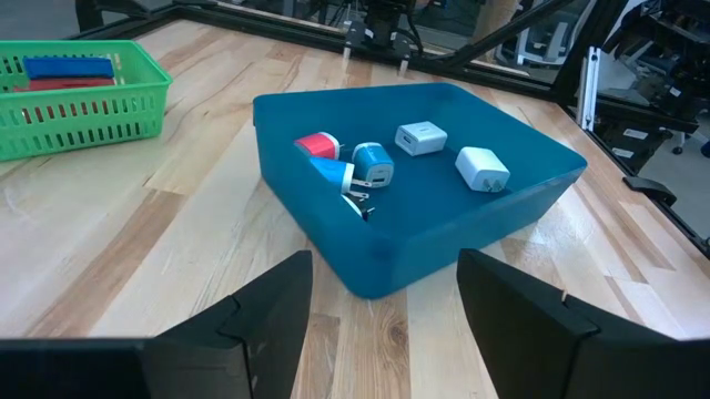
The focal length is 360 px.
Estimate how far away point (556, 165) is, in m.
0.347
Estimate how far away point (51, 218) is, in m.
0.244
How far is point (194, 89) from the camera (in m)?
0.439
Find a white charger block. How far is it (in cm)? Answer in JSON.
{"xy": [482, 167], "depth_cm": 36.0}
